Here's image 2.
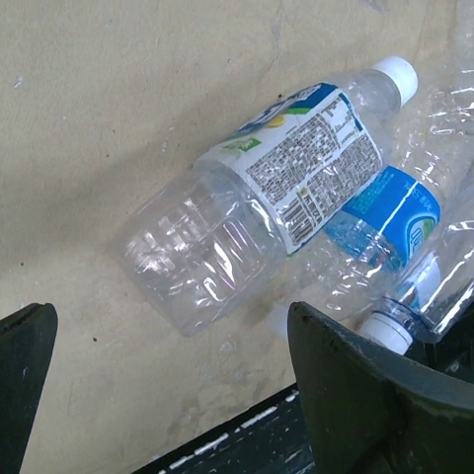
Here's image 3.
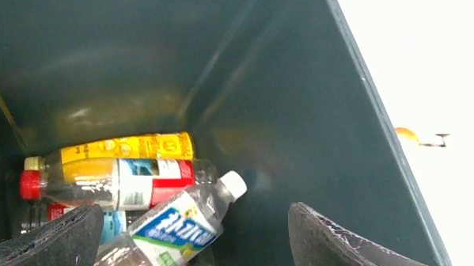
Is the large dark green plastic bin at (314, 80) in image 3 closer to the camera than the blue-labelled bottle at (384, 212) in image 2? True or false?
False.
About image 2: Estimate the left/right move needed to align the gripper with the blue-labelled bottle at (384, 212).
Right: 0.116 metres.
